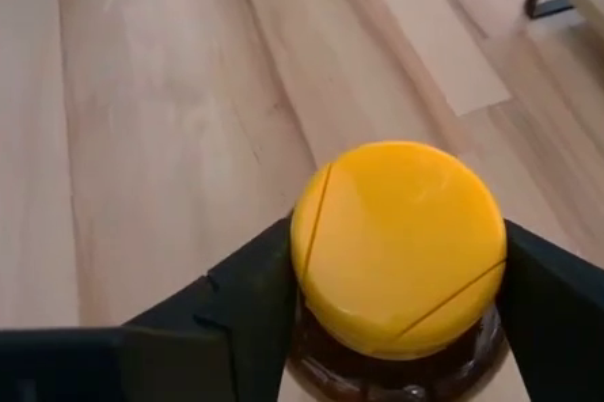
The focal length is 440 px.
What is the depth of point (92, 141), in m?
0.27
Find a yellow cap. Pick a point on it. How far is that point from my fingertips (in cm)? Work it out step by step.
Where the fingertips would meet: at (398, 235), depth ≈ 10.9 cm
Yellow cap: at (397, 227), depth ≈ 9.5 cm
Ahead = object depth - fingertip depth = 9.5 - 10.9 = -1.4 cm
Right of the fingertips ≈ -0.2 cm
Down from the fingertips ≈ -0.4 cm
Distance = √(ahead² + right² + down²) = √((-1.4)² + (-0.2)² + (-0.4)²) = 1.5 cm
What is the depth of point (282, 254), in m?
0.09
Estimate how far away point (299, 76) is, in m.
0.30
